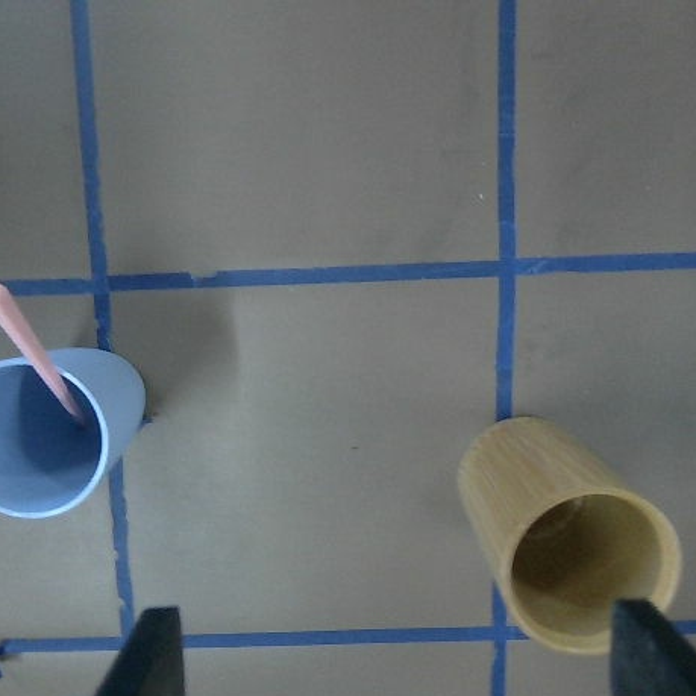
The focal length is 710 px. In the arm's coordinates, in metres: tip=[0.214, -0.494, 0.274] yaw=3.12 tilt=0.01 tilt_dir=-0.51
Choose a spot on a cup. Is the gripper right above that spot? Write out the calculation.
Cup: pixel (21, 454)
Where the gripper would land: (365, 409)
Error right in the image: about -0.189 m
Error up in the image: about -0.011 m
Image right, in the arm's axes = (cos(yaw), sin(yaw)) = (cos(3.12), sin(3.12)) = (-1.000, 0.022)
Image up, in the arm's axes = (-sin(yaw), cos(yaw)) = (-0.022, -1.000)
Move = error right * image right + error up * image up = -0.189 * (-1.000, 0.022) + (-0.011) * (-0.022, -1.000) = (0.189, 0.007) m
Target = tip + move = (0.214, -0.494) + (0.189, 0.007) = (0.403, -0.487) m
Distance to move = sqrt(0.189^2 + 0.007^2) = 0.189 m
Lined up (within 0.02 m)? 0.189 >= 0.02, so no
